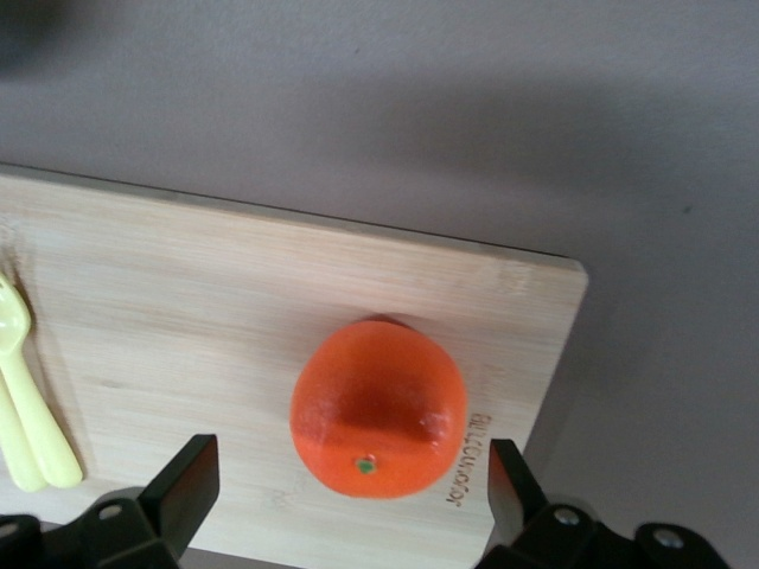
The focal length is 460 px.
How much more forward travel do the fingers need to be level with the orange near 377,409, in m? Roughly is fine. Approximately 0.01 meters.
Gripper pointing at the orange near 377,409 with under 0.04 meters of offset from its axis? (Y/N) Y.
